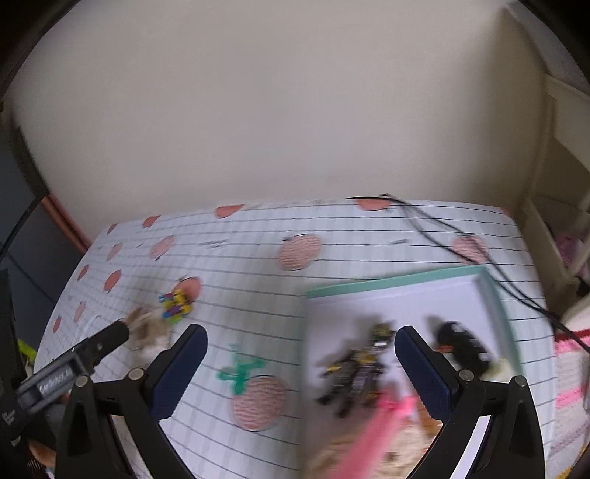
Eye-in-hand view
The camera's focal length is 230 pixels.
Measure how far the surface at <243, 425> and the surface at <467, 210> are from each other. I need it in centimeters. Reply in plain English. Taking depth into account, the surface at <243, 425> and the surface at <467, 210> are 45.2 centimetres apart.
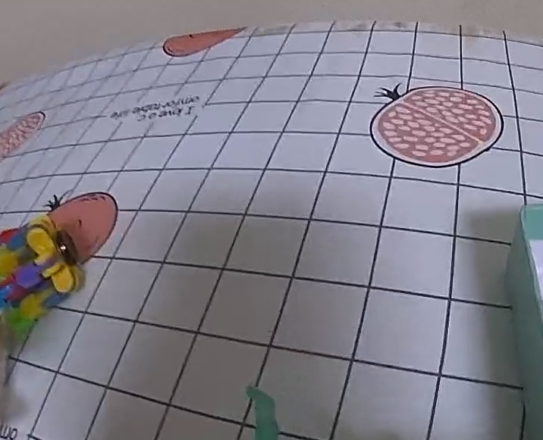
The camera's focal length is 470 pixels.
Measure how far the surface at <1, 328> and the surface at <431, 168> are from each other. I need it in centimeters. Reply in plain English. Taking depth into account, the surface at <1, 328> and the surface at <431, 168> are 20.1 centimetres apart.
